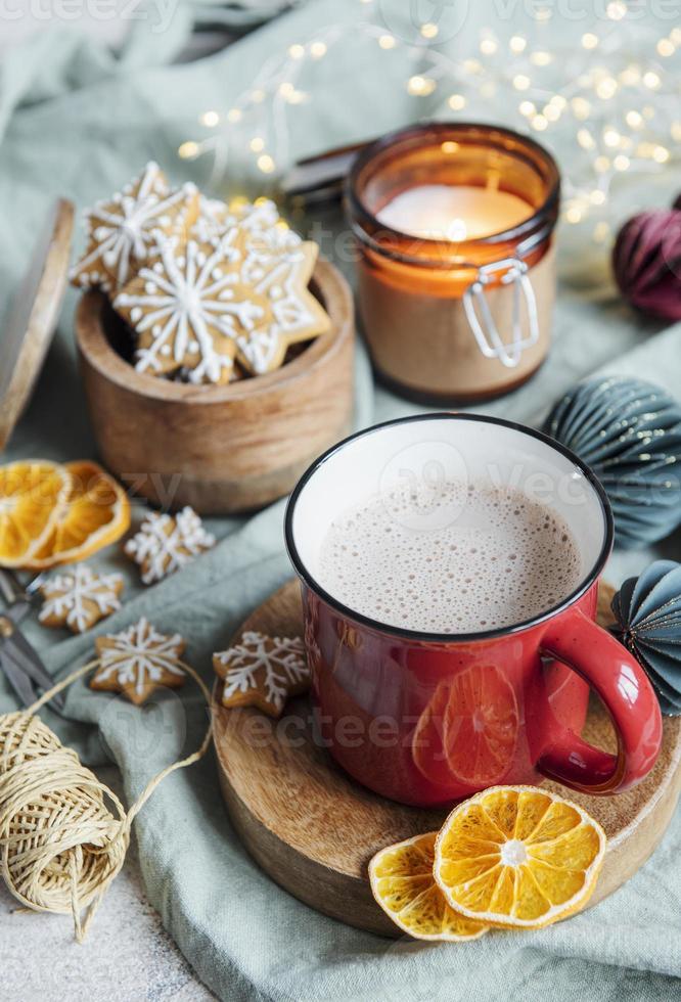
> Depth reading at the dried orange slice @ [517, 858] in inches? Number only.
19.5
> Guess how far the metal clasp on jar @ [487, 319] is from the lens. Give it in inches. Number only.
25.5
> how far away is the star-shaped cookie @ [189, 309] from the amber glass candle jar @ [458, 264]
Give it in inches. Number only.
3.9
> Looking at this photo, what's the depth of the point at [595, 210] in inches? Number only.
29.8
